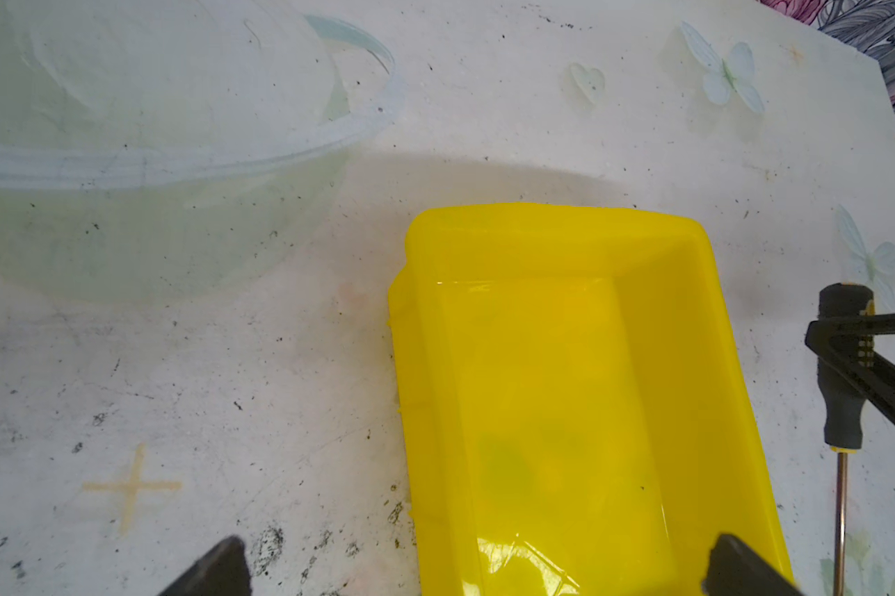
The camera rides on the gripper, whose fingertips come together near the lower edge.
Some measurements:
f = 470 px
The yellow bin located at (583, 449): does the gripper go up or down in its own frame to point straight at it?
The gripper should go down.
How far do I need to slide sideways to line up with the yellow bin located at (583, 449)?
0.062 m right.
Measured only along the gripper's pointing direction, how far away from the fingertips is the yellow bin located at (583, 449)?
It's 0.153 m.
